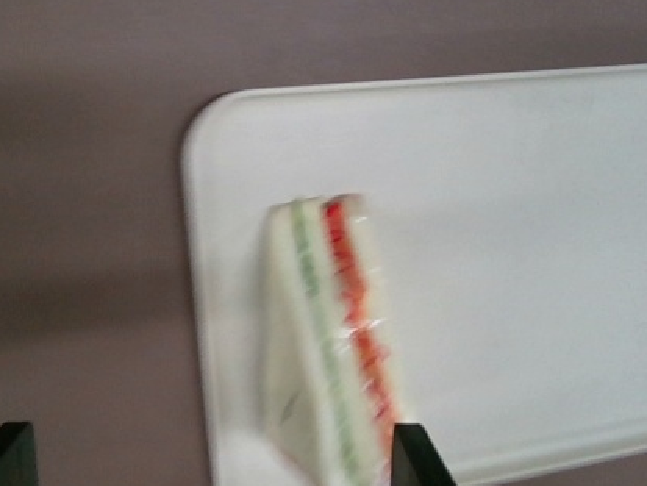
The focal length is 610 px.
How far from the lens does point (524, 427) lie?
415 mm

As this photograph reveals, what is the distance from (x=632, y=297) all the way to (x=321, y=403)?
22.1cm

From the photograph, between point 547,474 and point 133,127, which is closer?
point 133,127

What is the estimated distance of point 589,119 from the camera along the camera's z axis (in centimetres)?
35.7

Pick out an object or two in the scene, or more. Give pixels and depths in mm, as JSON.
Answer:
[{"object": "cream tray", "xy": [541, 230], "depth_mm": 370}, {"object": "sandwich", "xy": [325, 341], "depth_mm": 323}]

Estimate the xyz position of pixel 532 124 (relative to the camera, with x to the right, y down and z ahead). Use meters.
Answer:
(0.114, -0.066, 0.346)

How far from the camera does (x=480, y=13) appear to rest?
319 millimetres

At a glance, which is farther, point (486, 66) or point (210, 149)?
point (486, 66)

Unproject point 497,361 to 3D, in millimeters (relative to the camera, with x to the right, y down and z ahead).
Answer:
(108, 74, 391)

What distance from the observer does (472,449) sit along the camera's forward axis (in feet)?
1.34

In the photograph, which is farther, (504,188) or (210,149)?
(504,188)

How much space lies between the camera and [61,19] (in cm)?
26.0

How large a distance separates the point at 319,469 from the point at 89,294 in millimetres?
154

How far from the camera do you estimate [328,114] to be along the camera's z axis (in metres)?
0.31

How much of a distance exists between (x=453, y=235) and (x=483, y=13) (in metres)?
0.12

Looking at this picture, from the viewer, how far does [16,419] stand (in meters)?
0.31

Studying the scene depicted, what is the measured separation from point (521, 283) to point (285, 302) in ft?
0.49

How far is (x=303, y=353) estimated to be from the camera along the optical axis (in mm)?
322
